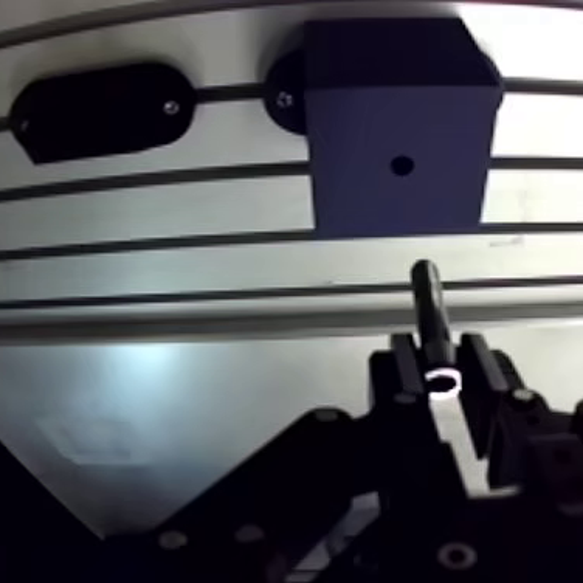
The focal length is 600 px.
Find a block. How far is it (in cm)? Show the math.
Pixel: (399, 146)
Edges: (304, 129), (495, 122)
Span in pixels = sqrt((495 - 304)^2 + (129 - 122)^2) = 191 px
True span ≈ 7.4 cm
Distance = focal length * true span / span in pixels = 600 * 7.4 / 191 = 23.2 cm
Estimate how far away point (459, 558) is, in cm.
7.9
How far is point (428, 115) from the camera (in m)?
0.218
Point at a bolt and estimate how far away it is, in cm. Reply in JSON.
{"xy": [427, 303], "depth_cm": 18.4}
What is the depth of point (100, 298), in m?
0.401
